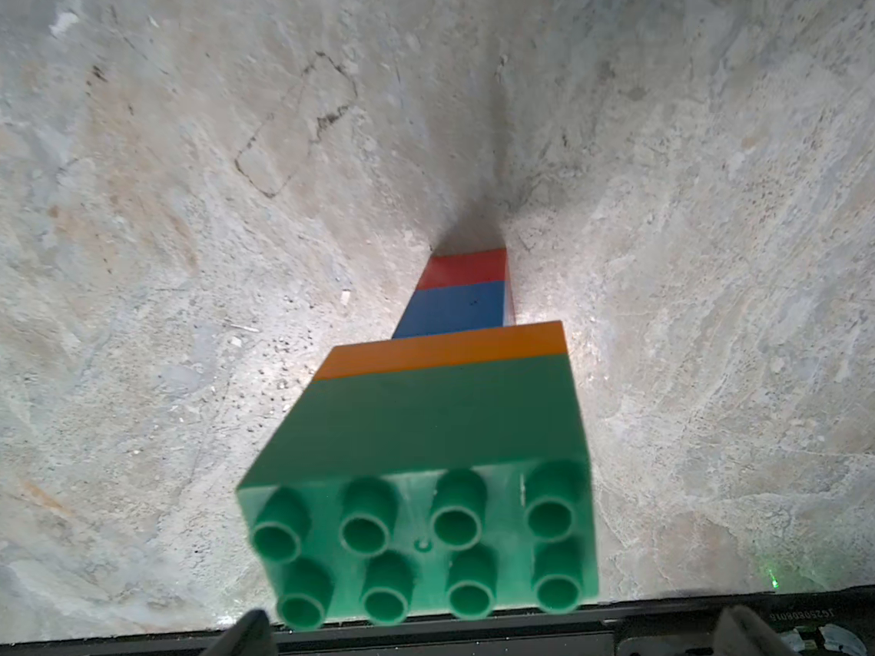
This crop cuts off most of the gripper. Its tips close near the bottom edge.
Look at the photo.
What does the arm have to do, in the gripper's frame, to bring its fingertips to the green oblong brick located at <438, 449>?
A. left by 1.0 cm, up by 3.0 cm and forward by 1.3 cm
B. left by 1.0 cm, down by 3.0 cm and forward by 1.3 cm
A
